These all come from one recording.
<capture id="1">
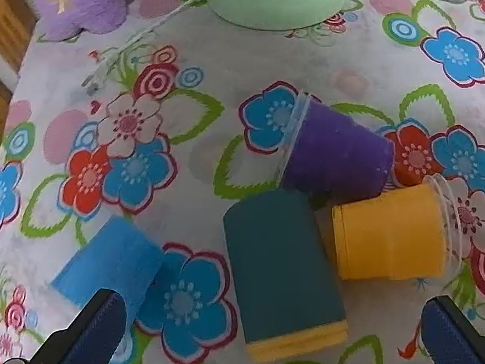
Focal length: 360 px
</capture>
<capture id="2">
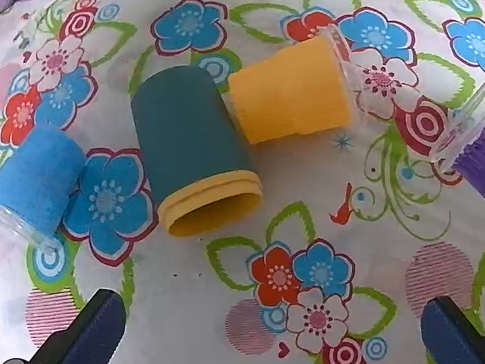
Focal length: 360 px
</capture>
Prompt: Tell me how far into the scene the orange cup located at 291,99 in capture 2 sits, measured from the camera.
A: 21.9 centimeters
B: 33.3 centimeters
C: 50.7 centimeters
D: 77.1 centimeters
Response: A

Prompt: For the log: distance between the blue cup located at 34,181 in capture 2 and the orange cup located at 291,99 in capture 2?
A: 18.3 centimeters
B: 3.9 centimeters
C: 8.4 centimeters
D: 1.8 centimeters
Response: A

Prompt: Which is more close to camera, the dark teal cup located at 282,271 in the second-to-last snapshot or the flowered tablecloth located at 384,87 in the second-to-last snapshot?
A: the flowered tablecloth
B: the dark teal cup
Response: B

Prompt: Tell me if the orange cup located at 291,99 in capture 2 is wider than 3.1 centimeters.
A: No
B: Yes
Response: B

